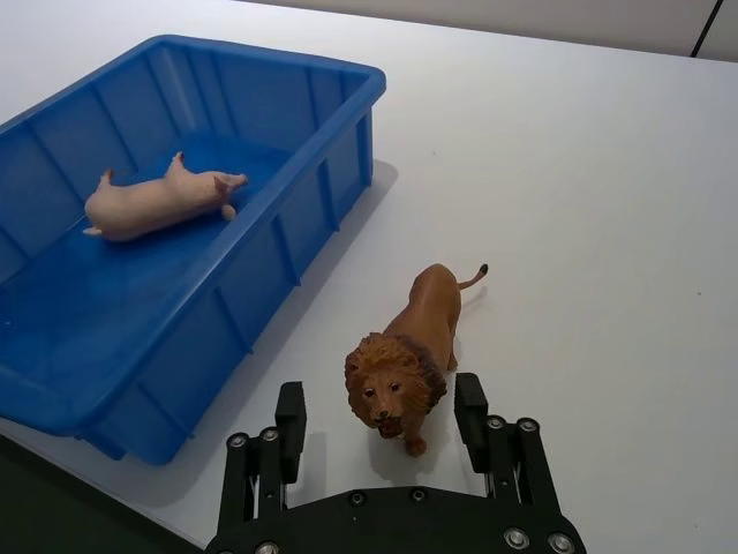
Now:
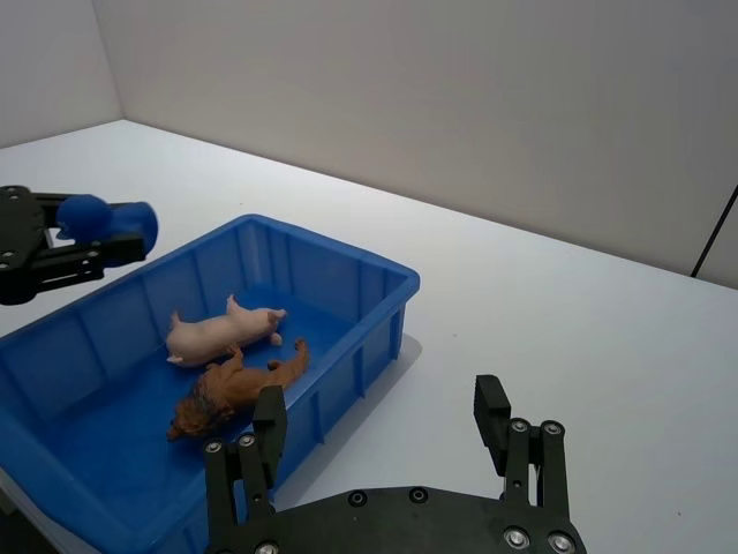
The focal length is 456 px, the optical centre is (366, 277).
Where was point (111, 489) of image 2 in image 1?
[60, 372]
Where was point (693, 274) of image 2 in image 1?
[693, 53]
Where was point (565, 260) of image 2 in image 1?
[548, 58]
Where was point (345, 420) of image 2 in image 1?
[320, 258]
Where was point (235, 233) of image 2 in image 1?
[147, 62]
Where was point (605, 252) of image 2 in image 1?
[592, 45]
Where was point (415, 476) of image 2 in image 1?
hidden
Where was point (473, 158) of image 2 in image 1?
out of view
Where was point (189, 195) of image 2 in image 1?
[90, 45]
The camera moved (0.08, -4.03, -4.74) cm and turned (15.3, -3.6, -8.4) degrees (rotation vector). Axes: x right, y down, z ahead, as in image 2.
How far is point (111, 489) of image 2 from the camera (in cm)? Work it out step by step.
In image 1: (60, 372)
Lens distortion: small
With the camera's turn undone = (60, 372) rotated by (-15.3, 3.6, 8.4) degrees = (57, 454)
Parallax in x = 57 - 111 = -54 px
Pixels from centre = 57 - 366 = -309 px
Depth = (focal length * move right - pixels from centre * move ahead) / parallax = (456 * 0.08 - (-309) * (-4.74)) / (-54) = (36.48 - 1464.66) / (-54) = -1428.18 / (-54) = 26.4 cm
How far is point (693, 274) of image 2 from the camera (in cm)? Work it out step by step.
In image 1: (693, 53)
Lens distortion: small
With the camera's turn undone = (693, 53) rotated by (-15.3, 3.6, 8.4) degrees = (731, 231)
Parallax in y = 231 - 274 = -43 px
Pixels from centre = 231 - 277 = -46 px
Depth = (focal length * move down - pixels from centre * move ahead) / parallax = (456 * (-4.03) - (-46) * (-4.74)) / (-43) = (-1837.68 - 218.04) / (-43) = -2055.72 / (-43) = 47.8 cm
